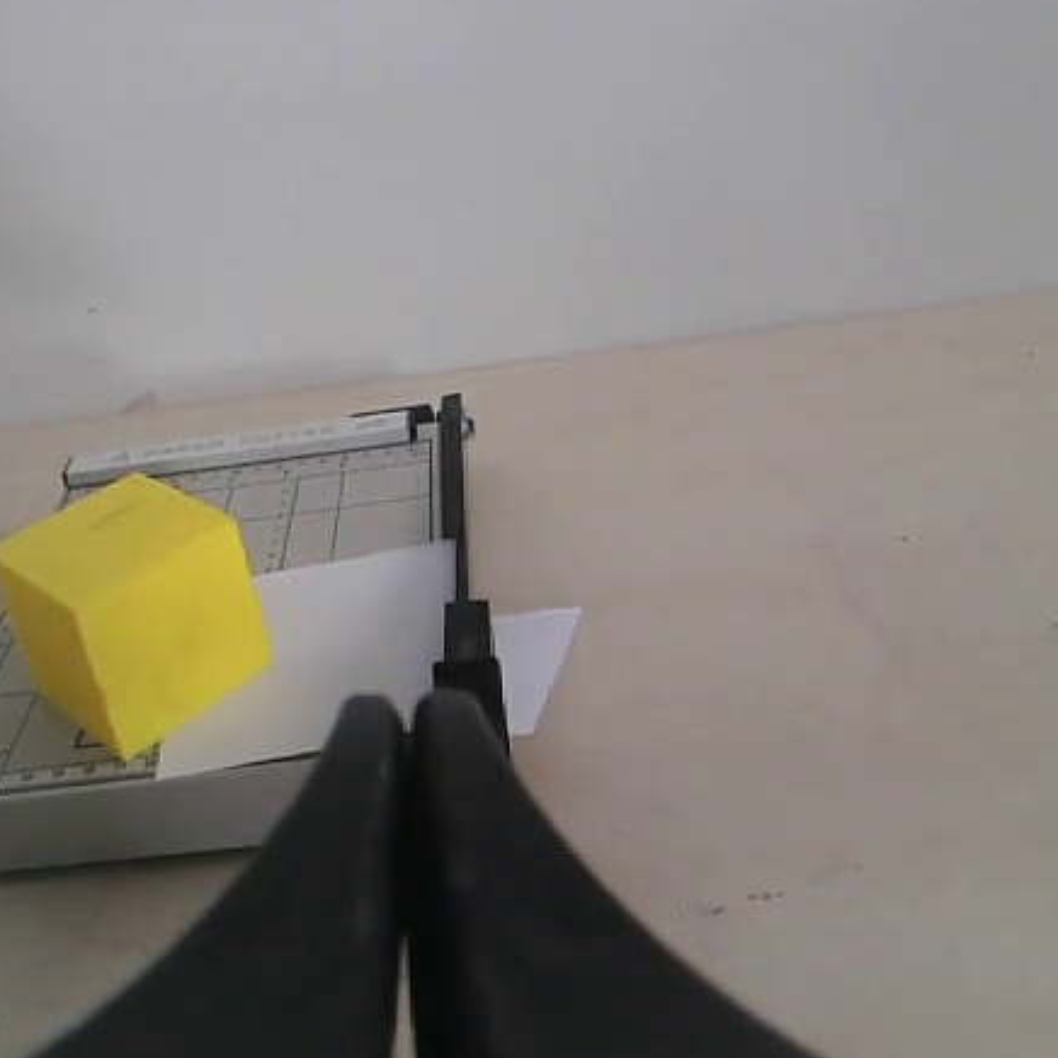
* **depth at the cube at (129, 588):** 14.4 inches
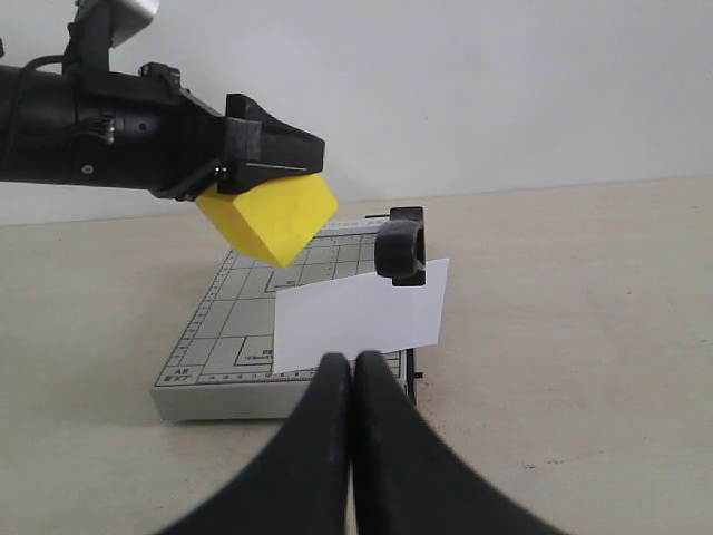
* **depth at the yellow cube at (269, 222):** 12.5 inches
